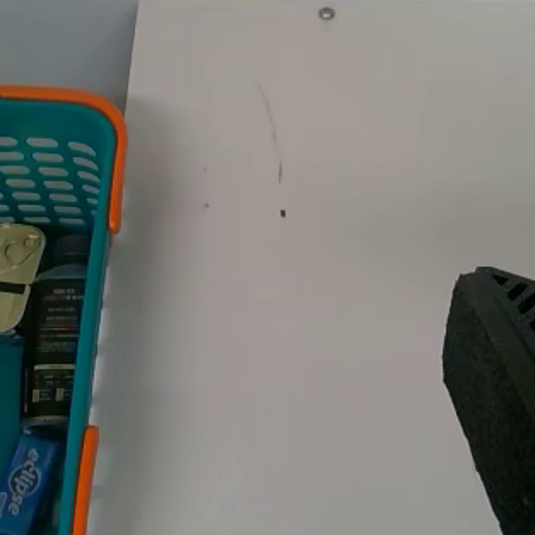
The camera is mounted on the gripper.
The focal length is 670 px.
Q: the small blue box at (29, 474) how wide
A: Around 0.038 meters, I'd say.
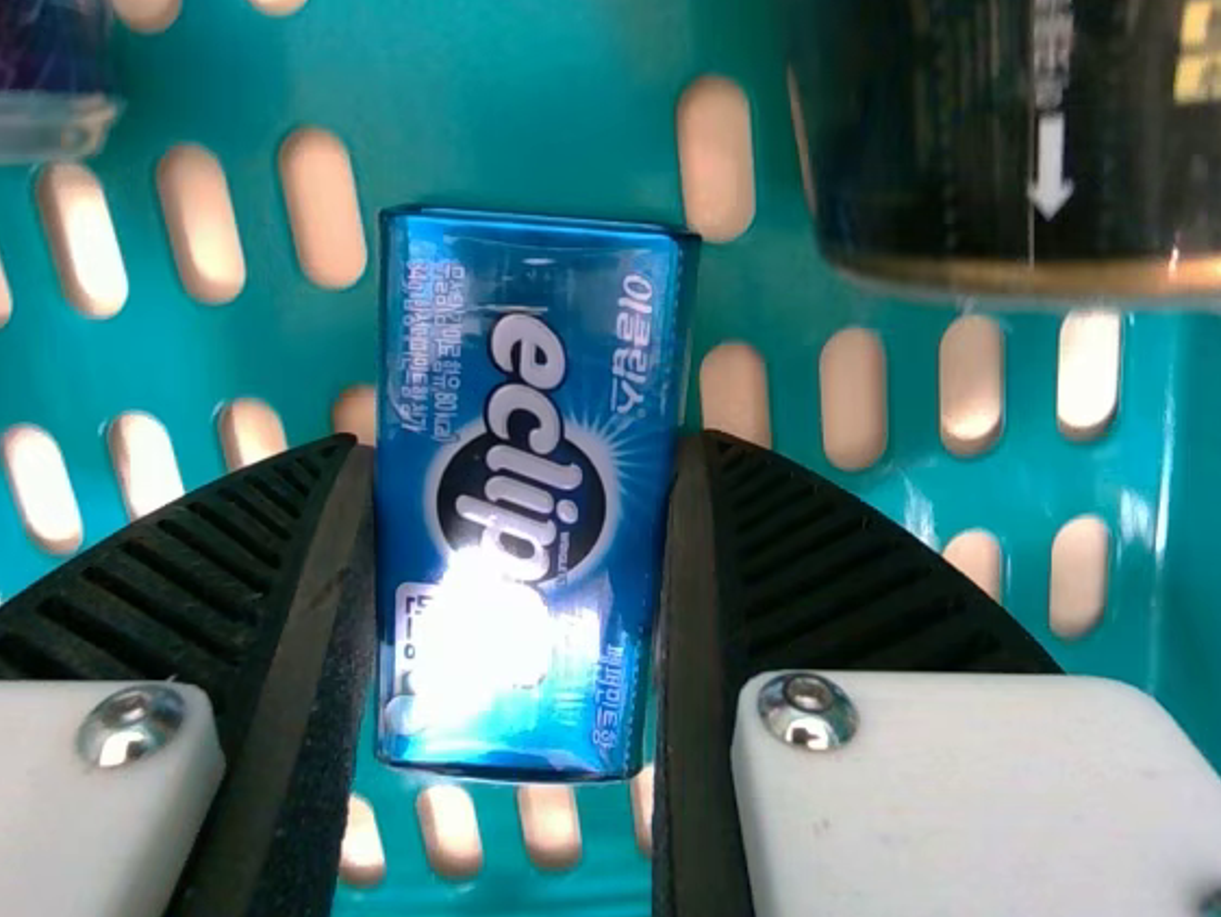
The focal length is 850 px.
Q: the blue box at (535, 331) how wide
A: Around 0.038 meters, I'd say.
